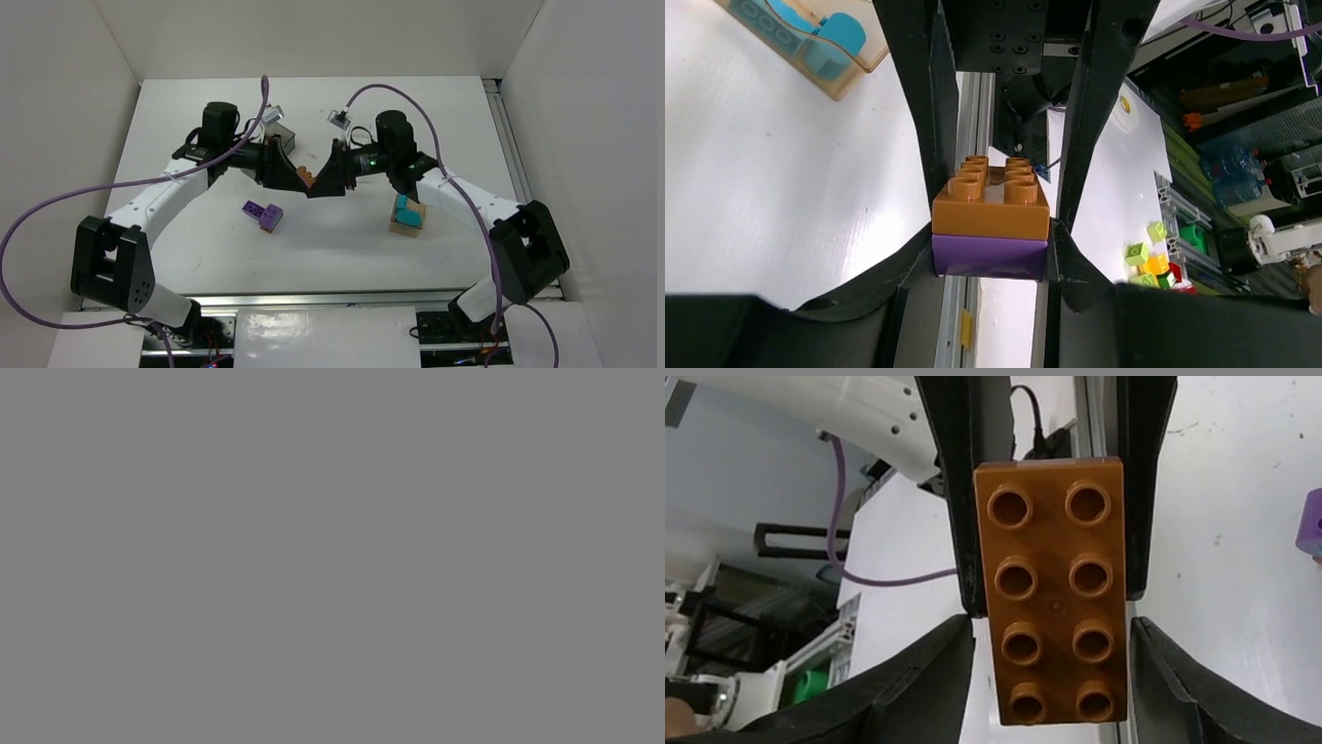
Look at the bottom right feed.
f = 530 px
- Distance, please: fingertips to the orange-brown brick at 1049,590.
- The gap is 3.2 centimeters.
